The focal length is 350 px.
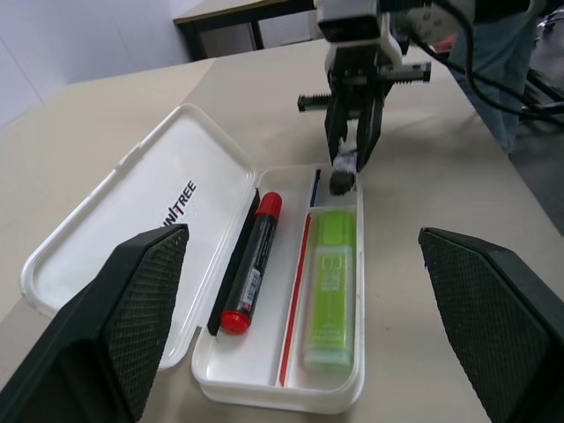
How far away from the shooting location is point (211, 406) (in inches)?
7.10

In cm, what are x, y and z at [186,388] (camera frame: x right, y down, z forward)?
(-5.3, 9.6, 18.9)

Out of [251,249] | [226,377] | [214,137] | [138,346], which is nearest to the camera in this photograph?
[138,346]

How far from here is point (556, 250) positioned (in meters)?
0.211

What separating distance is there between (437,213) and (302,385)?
15.4 cm

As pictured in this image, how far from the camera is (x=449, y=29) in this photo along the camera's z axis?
29.1 centimetres

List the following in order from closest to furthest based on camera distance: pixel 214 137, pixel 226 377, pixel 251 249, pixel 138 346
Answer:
pixel 138 346 < pixel 226 377 < pixel 251 249 < pixel 214 137

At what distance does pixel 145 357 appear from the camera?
7.1 cm

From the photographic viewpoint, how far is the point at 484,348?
0.072 m

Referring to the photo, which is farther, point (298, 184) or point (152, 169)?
point (298, 184)

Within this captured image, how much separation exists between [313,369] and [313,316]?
1.09 inches

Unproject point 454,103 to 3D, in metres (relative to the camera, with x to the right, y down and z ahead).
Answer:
(0.190, -0.122, 0.381)

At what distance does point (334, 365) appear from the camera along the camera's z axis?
0.174 meters

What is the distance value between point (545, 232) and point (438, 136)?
139 mm

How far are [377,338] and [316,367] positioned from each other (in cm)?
3.9

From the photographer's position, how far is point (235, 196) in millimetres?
298

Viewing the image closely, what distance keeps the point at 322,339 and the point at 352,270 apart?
0.050 metres

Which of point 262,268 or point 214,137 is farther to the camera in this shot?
point 214,137

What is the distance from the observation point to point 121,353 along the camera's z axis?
6.2cm

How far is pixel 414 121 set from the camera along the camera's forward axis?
363 millimetres

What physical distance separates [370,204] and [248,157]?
0.123 metres

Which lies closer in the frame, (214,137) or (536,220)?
(536,220)

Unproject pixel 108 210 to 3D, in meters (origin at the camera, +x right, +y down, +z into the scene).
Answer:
(-0.099, -0.002, 0.198)
